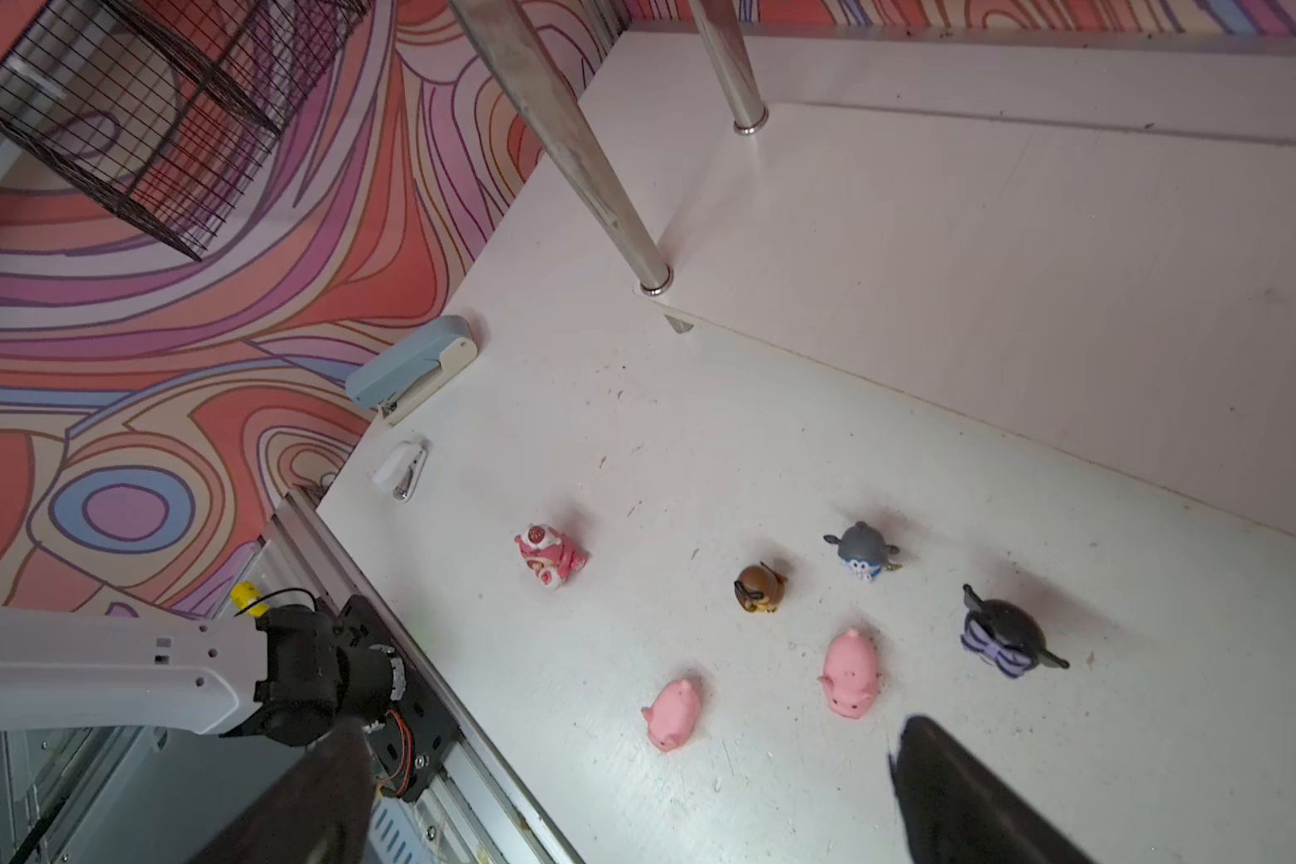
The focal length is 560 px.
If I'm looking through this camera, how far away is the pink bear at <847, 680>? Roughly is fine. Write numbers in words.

three hundred fifty millimetres

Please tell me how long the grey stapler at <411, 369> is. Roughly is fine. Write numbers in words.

one hundred forty-six millimetres

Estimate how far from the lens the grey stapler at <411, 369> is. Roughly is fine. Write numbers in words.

six hundred twenty-eight millimetres

